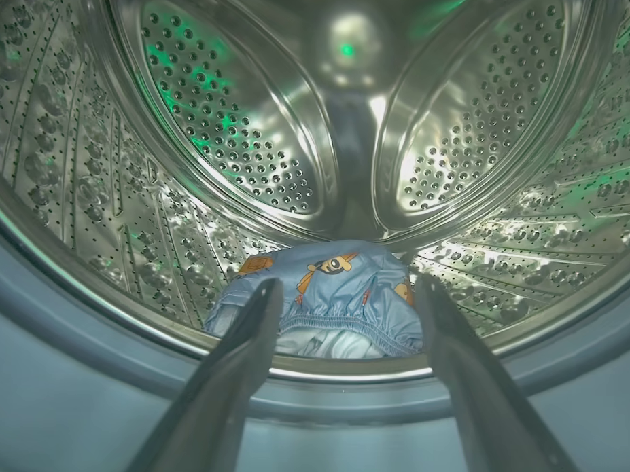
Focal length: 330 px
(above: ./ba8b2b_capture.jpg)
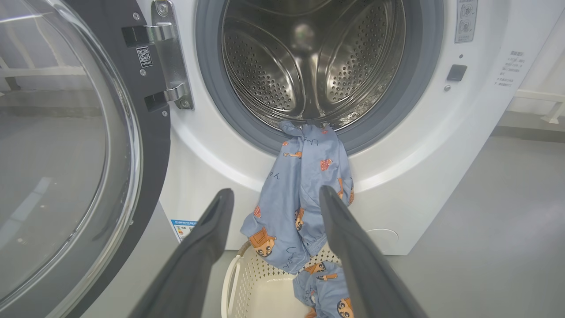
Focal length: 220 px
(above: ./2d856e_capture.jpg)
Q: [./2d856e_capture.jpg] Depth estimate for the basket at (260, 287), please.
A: About 49.3 centimeters.
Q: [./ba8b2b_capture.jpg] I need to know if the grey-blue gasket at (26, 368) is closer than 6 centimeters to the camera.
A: No.
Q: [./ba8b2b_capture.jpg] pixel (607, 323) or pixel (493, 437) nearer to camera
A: Pixel (493, 437).
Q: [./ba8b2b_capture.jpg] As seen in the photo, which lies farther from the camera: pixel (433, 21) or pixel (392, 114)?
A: Pixel (392, 114).
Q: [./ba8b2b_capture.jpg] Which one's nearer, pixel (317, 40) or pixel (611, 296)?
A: Pixel (611, 296).
